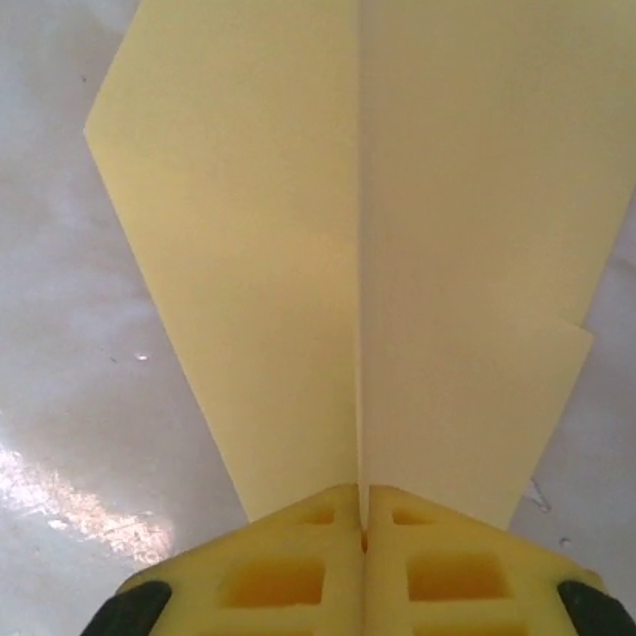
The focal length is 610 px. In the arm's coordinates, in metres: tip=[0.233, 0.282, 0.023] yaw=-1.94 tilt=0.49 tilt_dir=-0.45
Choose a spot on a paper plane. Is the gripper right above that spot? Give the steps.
Paper plane: at (480, 144)
Spot straight below the gripper: (356, 488)
Gap right in the picture ~ 0.023 m
Gap up in the picture ~ 0.063 m
Picture right, in the arm's axes = (cos(yaw), sin(yaw)) = (cos(-1.94), sin(-1.94)) = (-0.361, -0.933)
Picture up, in the arm's axes = (-sin(yaw), cos(yaw)) = (0.933, -0.361)
Move = gap right * picture right + gap up * picture up = 0.023 * (-0.361, -0.933) + 0.063 * (0.933, -0.361) = (0.050, -0.044) m
Target = tip + move = (0.233, 0.282) + (0.050, -0.044) = (0.283, 0.238) m
Length of the move = sqrt(0.050**2 + (-0.044)**2) = 0.067 m
Lined up (within 0.02 m)? 0.067 >= 0.02, so no
